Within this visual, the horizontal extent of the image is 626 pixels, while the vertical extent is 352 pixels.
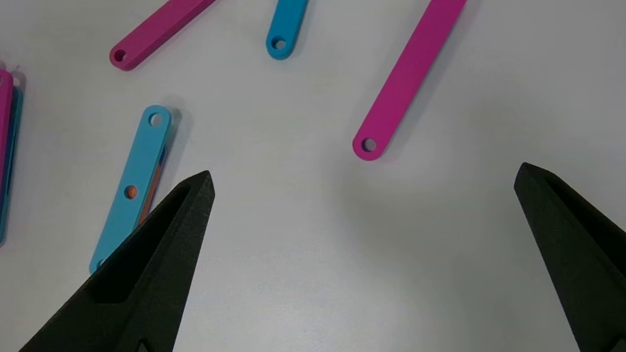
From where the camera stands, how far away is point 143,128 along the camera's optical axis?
27.2 cm

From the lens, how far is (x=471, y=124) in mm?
248

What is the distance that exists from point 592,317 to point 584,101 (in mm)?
204

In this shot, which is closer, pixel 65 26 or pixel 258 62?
pixel 258 62

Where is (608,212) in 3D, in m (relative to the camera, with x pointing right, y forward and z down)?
(0.174, 0.225, 0.021)

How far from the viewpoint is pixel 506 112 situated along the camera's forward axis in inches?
9.67

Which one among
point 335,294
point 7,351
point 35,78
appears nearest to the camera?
point 335,294

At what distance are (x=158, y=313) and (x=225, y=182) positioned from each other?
18.5 cm

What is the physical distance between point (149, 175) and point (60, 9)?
15.5 centimetres

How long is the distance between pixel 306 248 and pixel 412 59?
0.134 metres

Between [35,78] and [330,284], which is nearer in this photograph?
[330,284]

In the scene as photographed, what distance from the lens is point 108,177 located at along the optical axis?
283 mm

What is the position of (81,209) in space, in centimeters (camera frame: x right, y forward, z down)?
(-15.8, 28.2, 2.3)

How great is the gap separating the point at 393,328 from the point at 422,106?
13.9 centimetres

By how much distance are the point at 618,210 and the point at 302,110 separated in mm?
201

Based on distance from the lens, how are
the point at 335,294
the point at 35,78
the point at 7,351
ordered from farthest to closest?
the point at 35,78 → the point at 7,351 → the point at 335,294

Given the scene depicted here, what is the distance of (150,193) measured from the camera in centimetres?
26.9

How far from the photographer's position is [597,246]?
83 mm

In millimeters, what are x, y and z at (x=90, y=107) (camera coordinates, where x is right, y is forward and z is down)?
(-158, 295, -48)

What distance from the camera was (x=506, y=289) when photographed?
227 mm

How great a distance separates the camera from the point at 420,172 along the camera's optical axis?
24.8cm

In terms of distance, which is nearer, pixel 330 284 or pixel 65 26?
pixel 330 284

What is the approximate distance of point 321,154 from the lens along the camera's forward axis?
261 mm
